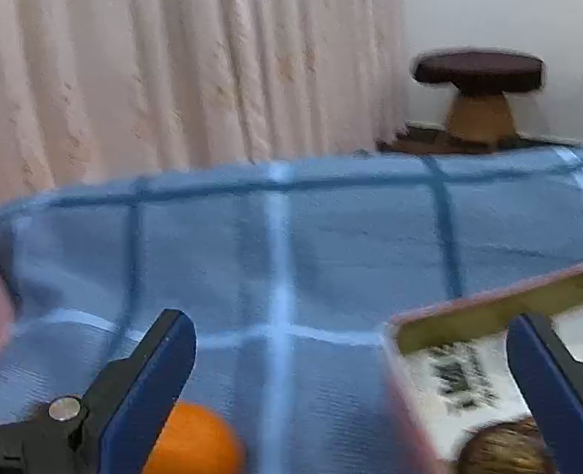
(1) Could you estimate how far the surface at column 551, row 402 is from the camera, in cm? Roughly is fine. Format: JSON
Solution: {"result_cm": 8}
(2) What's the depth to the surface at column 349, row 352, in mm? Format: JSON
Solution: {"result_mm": 236}
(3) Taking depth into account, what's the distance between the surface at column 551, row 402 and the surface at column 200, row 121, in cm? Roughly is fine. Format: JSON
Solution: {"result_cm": 136}
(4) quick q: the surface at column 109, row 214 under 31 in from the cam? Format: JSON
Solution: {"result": true}
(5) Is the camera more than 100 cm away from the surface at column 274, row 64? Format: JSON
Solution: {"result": true}
